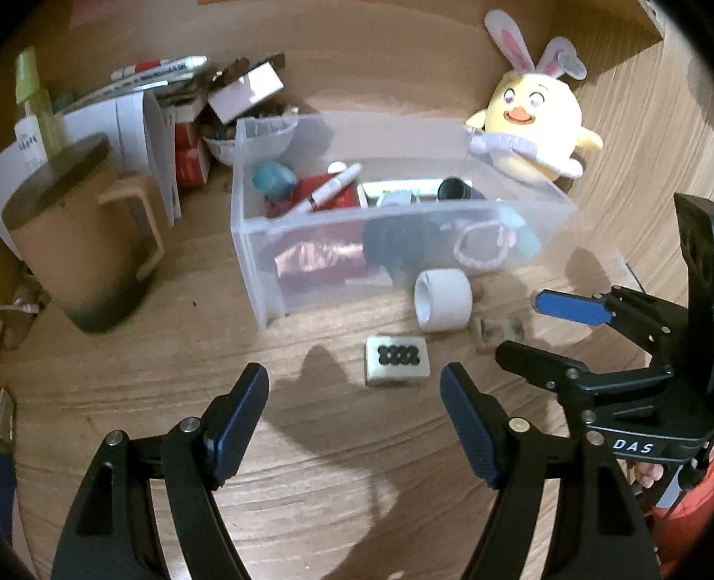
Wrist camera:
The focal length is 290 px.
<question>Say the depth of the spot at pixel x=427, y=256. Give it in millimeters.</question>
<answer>175 mm</answer>
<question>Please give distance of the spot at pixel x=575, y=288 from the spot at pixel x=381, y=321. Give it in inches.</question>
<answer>8.3 in</answer>
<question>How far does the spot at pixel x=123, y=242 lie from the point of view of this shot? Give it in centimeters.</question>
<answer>13.4 cm</answer>
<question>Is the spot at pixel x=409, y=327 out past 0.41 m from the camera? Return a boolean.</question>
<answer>false</answer>
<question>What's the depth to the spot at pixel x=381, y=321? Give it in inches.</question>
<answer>7.2 in</answer>
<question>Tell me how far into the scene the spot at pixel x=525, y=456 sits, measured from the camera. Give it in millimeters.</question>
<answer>55 mm</answer>
